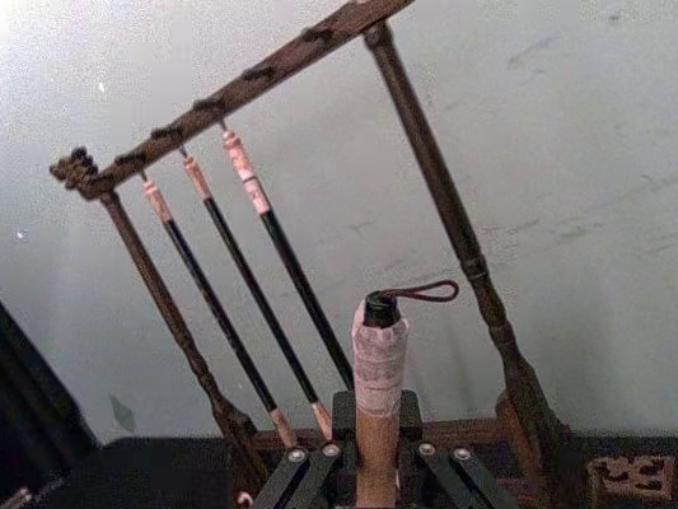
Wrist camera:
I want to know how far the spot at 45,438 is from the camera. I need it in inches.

~35.6 inches

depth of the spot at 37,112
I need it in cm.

~59.2 centimeters

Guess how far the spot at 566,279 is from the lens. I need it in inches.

~13.8 inches

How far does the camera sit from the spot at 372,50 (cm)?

~23.3 centimeters

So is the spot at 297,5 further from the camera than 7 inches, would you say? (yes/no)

yes

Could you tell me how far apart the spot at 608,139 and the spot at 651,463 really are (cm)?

~22.3 centimeters

